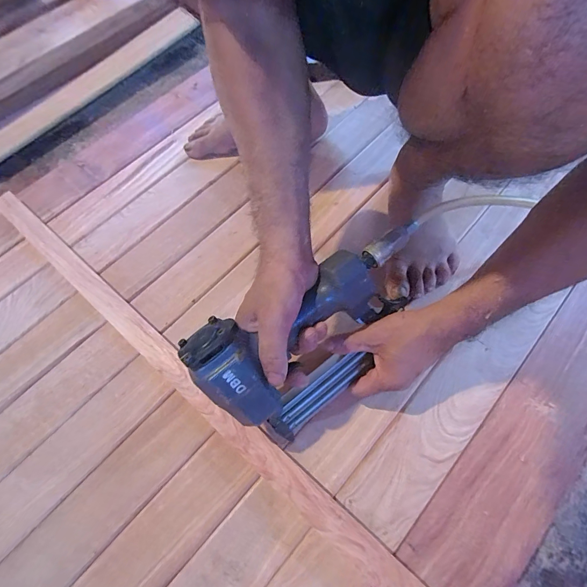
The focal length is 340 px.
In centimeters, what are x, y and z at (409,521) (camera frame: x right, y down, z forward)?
(12.4, 24.7, 34.0)

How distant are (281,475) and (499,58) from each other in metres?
0.371

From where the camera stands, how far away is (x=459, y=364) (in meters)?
0.428

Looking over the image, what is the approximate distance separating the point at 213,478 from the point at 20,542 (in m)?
0.224

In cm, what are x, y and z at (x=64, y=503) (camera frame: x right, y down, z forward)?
(-26.5, 24.4, 35.4)

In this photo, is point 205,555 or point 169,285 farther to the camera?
point 169,285

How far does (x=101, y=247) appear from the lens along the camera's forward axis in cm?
54.7

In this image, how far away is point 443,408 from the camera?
15.80 inches

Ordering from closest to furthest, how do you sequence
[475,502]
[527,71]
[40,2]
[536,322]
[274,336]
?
[527,71]
[274,336]
[475,502]
[536,322]
[40,2]

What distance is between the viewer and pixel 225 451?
1.225 ft

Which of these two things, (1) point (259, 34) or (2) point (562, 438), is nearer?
(1) point (259, 34)

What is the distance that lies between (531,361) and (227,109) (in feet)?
1.488

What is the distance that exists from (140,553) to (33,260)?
1.510ft

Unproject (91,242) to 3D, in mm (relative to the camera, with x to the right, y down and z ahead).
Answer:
(-333, -80, 550)

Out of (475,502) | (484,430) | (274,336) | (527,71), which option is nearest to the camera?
(527,71)

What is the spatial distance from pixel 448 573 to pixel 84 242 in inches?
25.98

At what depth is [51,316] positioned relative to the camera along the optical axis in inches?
18.96

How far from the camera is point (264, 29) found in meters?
0.312

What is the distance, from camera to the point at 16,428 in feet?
1.308

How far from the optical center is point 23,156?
684 millimetres

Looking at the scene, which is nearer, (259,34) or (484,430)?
(259,34)

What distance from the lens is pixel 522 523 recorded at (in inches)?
13.25

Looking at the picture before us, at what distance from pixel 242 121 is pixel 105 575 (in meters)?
0.480
